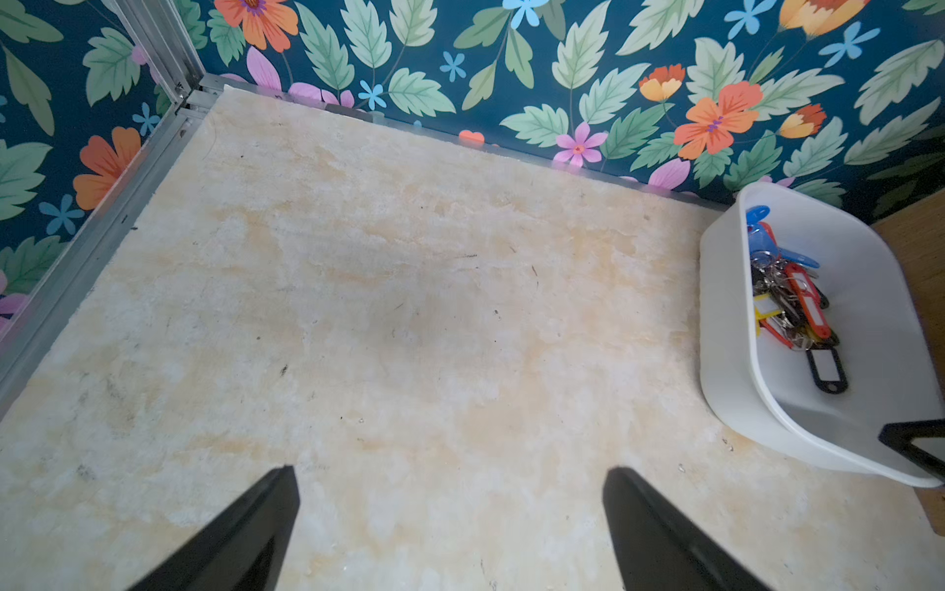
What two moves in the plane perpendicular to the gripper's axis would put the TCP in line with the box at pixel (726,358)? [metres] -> 0.220 metres right, then 0.079 metres down
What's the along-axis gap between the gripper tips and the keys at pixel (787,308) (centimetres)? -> approximately 24.3 centimetres
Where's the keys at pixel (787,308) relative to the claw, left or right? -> right
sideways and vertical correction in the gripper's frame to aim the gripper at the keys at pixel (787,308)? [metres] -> 0.346 metres right, then 0.080 metres down
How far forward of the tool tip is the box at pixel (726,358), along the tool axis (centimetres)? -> approximately 16.0 centimetres
